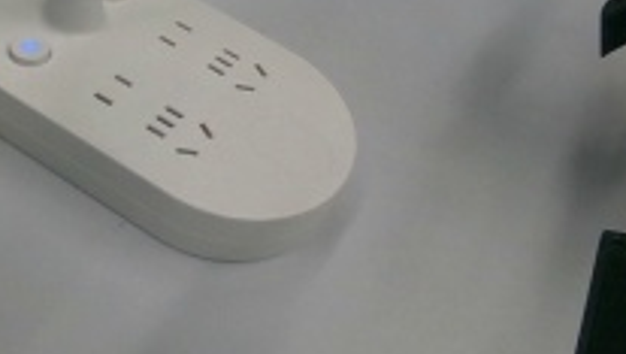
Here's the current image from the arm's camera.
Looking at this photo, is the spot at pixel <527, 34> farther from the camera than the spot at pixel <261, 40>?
yep
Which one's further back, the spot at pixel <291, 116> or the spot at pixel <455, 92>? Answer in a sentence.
The spot at pixel <455, 92> is the farther one.
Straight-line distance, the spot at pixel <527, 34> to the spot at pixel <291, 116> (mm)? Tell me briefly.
Approximately 203mm.
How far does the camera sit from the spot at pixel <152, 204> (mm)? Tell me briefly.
Estimated at 231mm.
